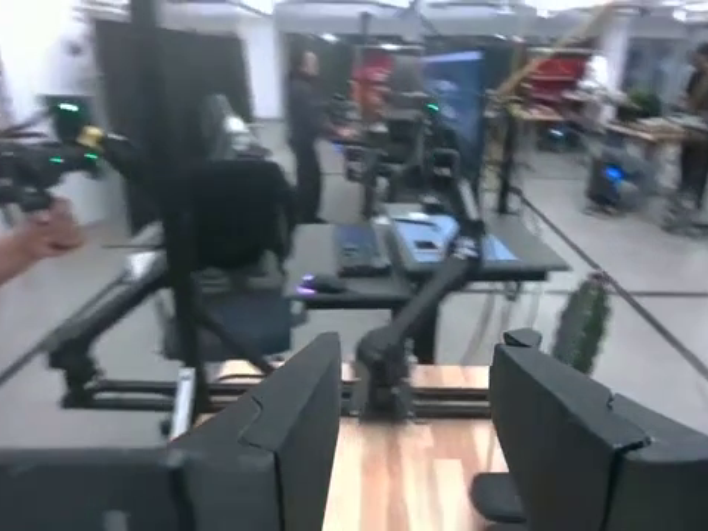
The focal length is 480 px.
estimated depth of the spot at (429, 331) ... 121 cm
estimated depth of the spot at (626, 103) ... 435 cm
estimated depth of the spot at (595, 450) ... 6 cm
